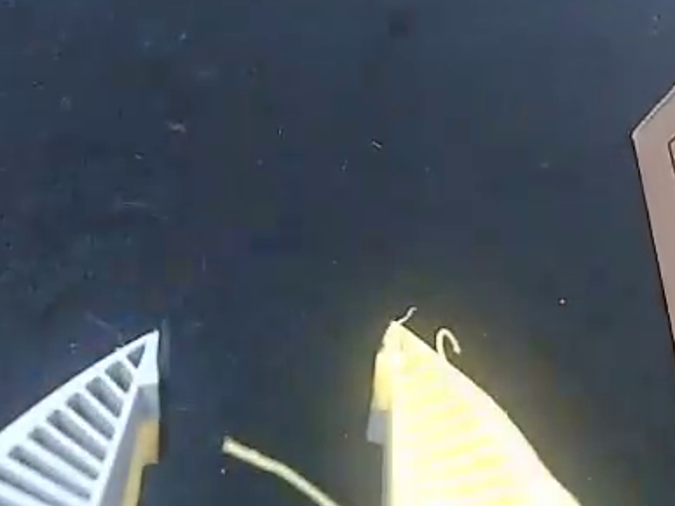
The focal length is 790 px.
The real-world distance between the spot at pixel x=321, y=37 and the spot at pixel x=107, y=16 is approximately 2.9 inches.
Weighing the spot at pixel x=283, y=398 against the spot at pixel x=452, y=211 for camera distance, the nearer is the spot at pixel x=283, y=398.
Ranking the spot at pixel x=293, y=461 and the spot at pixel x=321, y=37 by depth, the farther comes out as the spot at pixel x=321, y=37.
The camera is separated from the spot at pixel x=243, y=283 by 8.5 inches.
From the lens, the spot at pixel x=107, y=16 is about 10.0 inches away.
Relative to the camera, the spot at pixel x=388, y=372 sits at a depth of 4.9 inches.
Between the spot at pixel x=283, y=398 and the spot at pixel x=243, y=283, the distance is 1.3 inches.
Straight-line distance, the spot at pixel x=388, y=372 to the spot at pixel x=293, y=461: 3.1 inches.
